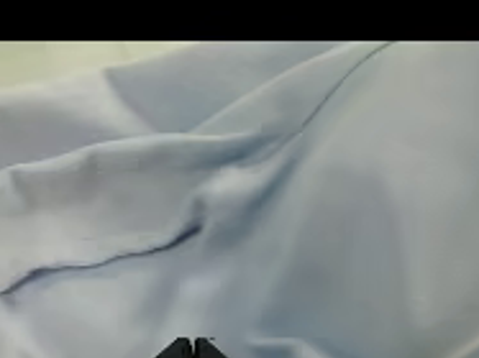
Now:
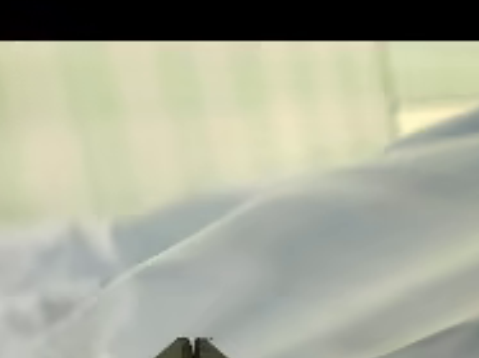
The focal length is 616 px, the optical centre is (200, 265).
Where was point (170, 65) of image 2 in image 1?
out of view
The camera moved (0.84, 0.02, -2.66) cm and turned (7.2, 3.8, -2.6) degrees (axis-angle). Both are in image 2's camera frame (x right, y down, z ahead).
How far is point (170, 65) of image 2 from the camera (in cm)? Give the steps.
Same point in image 1: out of view, so can't triangulate
Depth by eye ≈ 40.3 cm
